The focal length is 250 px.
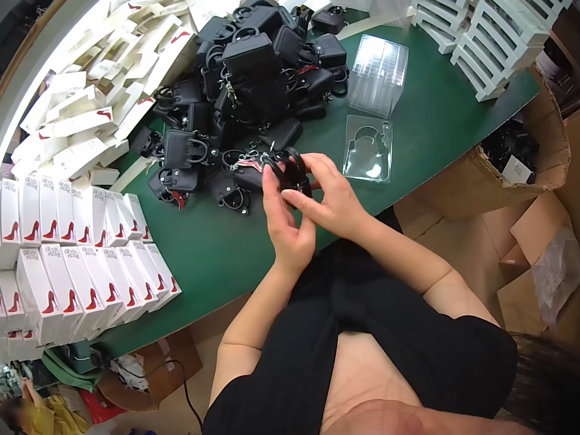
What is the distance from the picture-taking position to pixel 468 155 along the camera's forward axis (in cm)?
48.5

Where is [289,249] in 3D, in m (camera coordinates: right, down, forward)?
(0.000, 0.042, 0.320)

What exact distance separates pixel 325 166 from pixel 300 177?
0.137 feet

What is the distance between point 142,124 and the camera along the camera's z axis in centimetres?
53.8

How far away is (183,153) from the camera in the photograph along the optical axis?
0.41 metres

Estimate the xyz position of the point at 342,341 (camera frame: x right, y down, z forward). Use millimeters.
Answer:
(60, 137, 244)

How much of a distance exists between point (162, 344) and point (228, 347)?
936 mm

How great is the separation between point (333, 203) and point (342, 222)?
29mm

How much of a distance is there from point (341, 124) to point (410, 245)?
29.8cm

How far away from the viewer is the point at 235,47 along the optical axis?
302mm

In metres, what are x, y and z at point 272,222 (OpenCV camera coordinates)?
(-0.023, 0.006, 0.318)

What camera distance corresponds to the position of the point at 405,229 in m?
1.11

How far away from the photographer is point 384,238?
32.7 cm

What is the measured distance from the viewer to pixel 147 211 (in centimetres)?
54.1

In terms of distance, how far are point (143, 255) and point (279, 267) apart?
0.33m

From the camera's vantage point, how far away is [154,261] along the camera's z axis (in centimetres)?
48.7

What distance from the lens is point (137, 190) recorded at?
1.796ft
